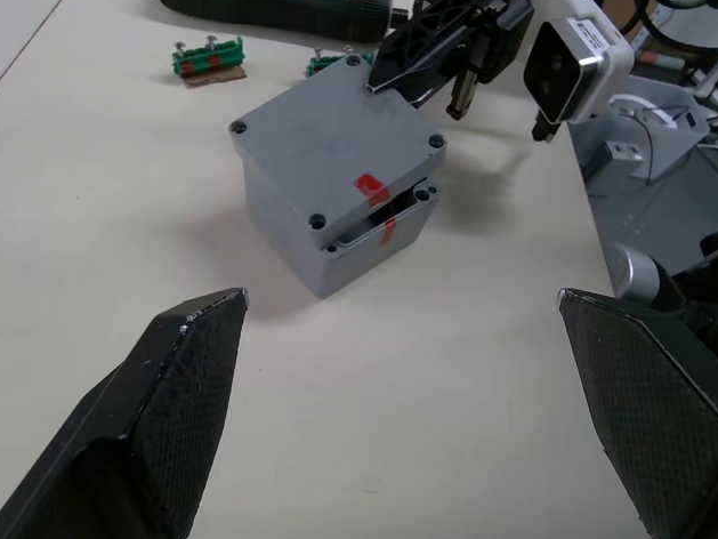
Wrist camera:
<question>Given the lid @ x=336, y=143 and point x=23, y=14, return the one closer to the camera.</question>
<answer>lid @ x=336, y=143</answer>
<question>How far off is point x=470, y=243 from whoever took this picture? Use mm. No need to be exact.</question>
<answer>269</answer>
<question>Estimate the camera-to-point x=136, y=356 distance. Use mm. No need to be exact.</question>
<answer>68</answer>
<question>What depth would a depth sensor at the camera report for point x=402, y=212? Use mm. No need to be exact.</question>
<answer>218</answer>
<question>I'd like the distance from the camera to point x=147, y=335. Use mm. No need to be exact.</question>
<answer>73</answer>
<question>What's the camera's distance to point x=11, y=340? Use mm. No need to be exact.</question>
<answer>196</answer>
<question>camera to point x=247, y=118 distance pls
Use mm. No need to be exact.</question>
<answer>209</answer>
